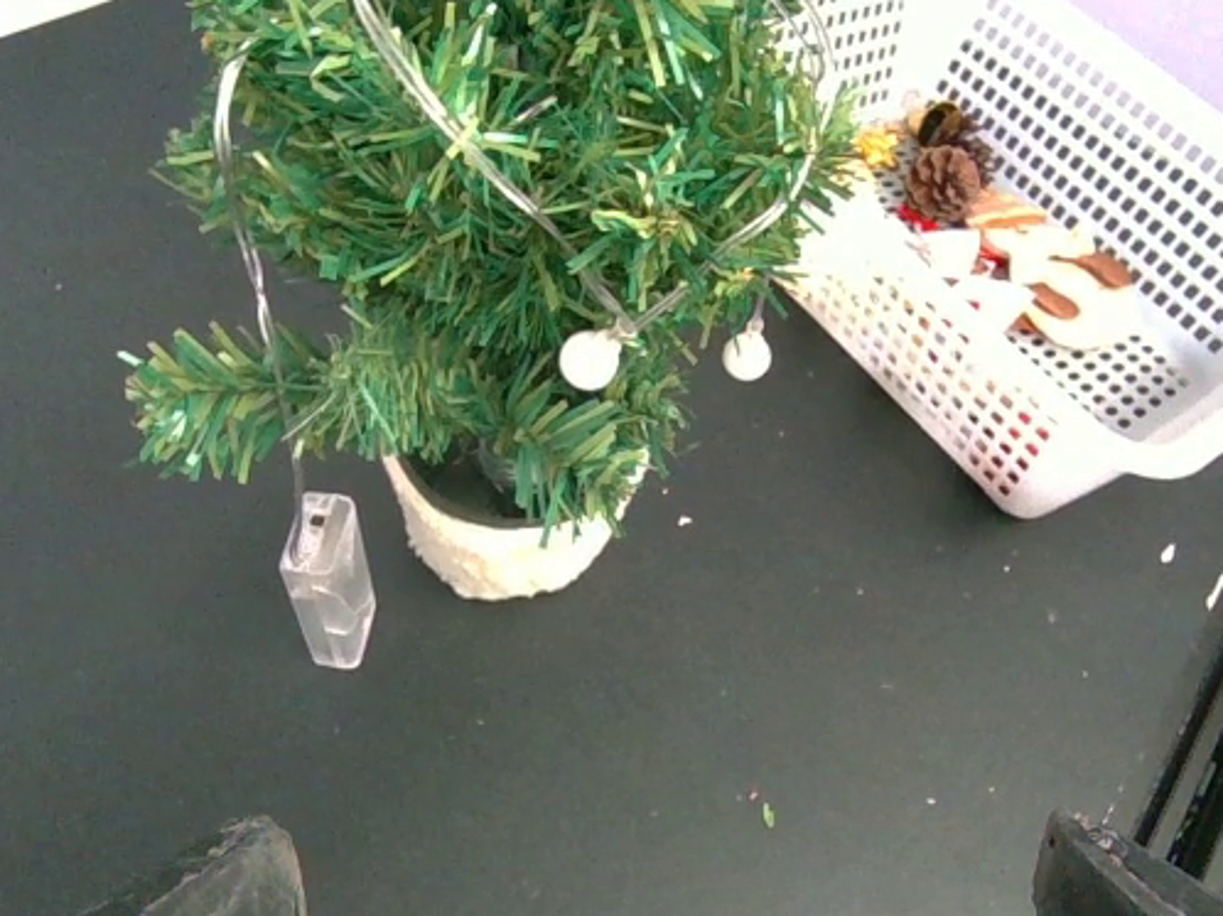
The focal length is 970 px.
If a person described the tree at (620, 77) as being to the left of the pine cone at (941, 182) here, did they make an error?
no
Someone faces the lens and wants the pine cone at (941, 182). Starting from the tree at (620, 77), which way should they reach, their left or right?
left
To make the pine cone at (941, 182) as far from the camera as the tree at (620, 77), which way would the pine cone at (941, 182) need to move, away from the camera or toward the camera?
toward the camera
